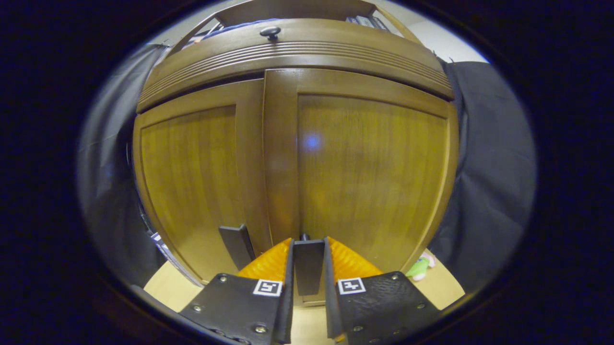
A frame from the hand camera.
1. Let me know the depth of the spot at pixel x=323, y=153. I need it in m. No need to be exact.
Around 0.14 m.
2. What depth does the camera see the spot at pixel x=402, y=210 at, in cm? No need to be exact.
About 17 cm.
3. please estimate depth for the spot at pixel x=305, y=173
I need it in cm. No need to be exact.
Depth: 15 cm.
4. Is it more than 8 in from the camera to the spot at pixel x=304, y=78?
No
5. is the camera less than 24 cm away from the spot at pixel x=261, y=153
Yes
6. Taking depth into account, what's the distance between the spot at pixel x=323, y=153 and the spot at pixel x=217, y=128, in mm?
Around 116 mm.
